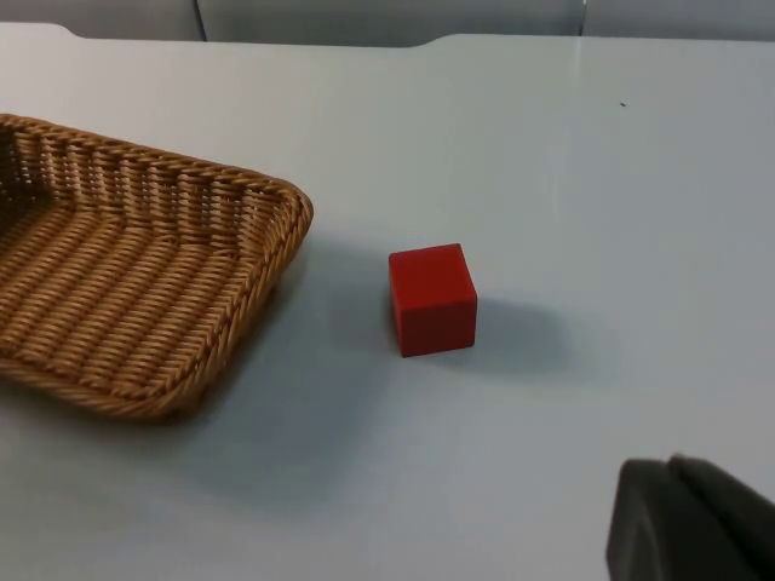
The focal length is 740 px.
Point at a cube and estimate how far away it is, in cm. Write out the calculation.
Location: (431, 285)
Endpoints: (426, 248), (441, 350)
Size in pixels = √((441 − 426)² + (350 − 248)²) = 103 px
True size ≈ 6.8 cm
Distance from the camera = focal length × true size ÷ size in pixels = 740 × 6.8 ÷ 103 = 48.9 cm
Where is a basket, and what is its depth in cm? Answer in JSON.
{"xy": [143, 257], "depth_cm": 54.6}
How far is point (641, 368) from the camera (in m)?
0.480
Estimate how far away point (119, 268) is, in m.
0.539
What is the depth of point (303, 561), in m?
0.404
